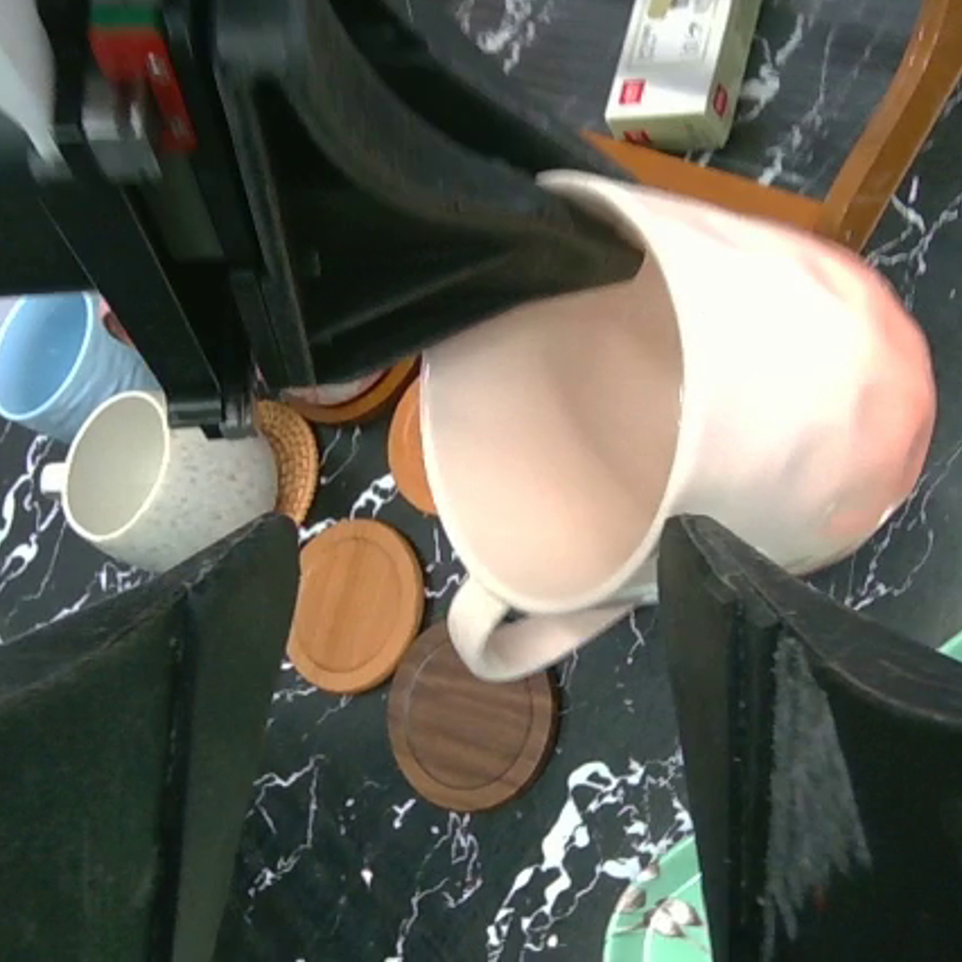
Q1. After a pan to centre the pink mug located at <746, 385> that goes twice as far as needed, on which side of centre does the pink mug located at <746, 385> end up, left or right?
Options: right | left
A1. left

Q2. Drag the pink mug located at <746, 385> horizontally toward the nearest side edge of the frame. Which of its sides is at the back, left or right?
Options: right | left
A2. left

